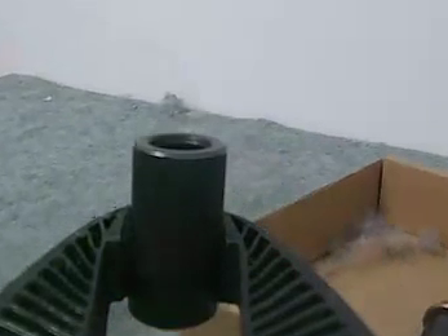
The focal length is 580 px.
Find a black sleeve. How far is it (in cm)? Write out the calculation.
Location: (180, 189)
Edges: (174, 329), (178, 132)
Apparent size = √((178 - 174)² + (329 - 132)²) = 197 px
Physical size ≈ 3.9 cm
Distance = focal length × physical size / apparent size = 580 × 3.9 / 197 = 11.5 cm
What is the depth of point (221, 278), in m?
0.120
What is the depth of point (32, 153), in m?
0.499
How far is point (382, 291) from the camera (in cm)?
29.8
